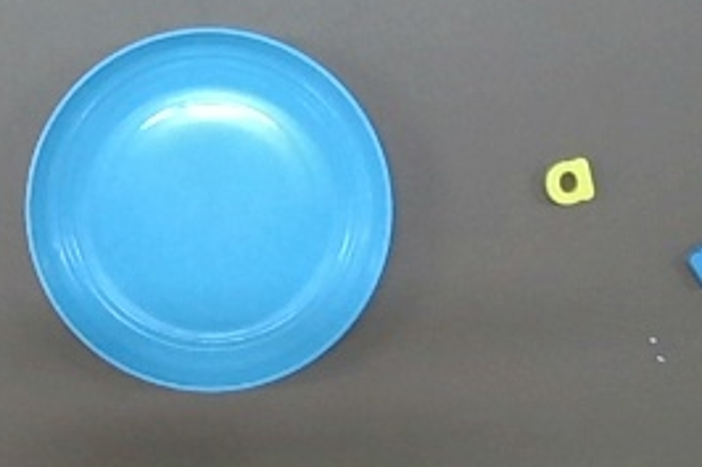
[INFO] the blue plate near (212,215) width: 7.9 inches
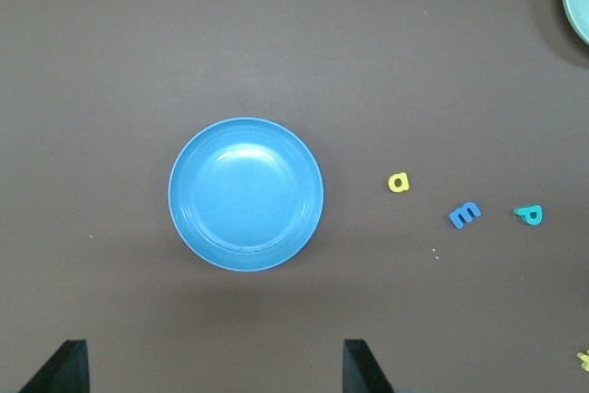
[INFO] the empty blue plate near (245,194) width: 7.8 inches
